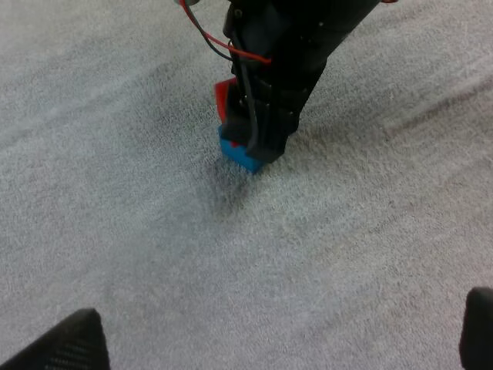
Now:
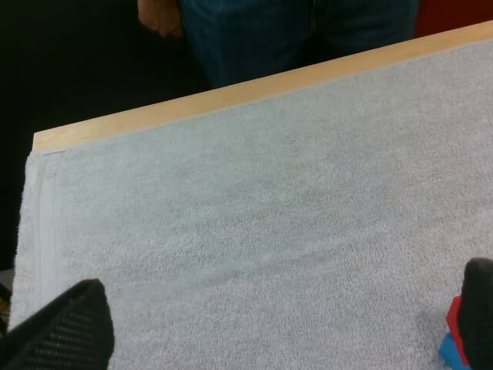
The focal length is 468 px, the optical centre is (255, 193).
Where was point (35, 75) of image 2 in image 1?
out of view
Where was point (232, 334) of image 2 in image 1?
[29, 187]
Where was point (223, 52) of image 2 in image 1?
out of view
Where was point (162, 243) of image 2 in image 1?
out of view
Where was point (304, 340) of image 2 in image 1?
[102, 173]
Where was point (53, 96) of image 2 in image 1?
out of view
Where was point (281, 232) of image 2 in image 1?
[65, 84]
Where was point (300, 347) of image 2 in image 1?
[98, 180]
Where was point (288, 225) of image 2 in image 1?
[71, 76]
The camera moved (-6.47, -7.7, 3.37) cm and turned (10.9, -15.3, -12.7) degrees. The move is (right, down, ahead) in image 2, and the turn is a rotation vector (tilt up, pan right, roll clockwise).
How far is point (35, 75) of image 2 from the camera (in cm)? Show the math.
Same point in image 1: out of view, so can't triangulate
Depth ≈ 88.9 cm
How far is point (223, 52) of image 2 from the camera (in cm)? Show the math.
Same point in image 1: out of view, so can't triangulate
Depth ≈ 66.9 cm
